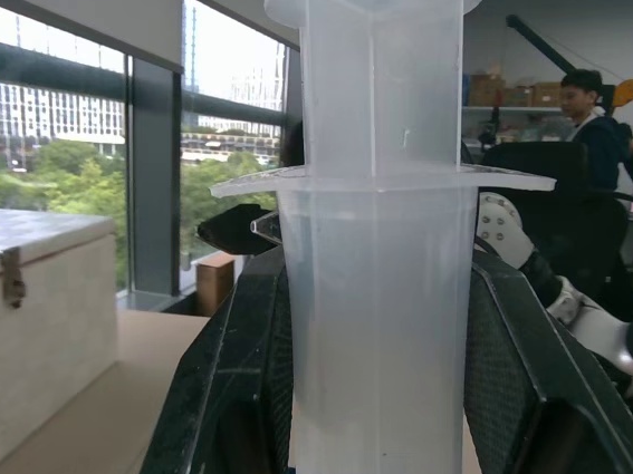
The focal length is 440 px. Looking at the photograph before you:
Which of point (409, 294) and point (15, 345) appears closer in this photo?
point (409, 294)

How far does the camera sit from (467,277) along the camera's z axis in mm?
76

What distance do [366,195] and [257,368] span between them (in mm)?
31

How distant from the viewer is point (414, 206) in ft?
0.23

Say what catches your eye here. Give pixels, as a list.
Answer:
- large clear plastic syringe (379,299)

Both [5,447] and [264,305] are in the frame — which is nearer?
[264,305]

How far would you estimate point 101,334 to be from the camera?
500 mm

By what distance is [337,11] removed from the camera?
70 mm

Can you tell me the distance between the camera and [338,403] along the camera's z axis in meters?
0.08

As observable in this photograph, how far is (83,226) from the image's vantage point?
0.43 m

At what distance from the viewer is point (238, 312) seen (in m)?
0.07

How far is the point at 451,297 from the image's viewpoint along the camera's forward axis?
2.94 inches

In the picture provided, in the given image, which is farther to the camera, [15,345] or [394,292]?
[15,345]

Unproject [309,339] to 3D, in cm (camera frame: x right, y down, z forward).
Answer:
(-0.1, 1.9, 8.1)

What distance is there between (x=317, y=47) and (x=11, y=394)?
0.43 meters

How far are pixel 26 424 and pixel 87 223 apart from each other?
18.8 cm

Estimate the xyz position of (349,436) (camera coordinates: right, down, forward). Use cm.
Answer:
(0.6, 3.7, 8.2)
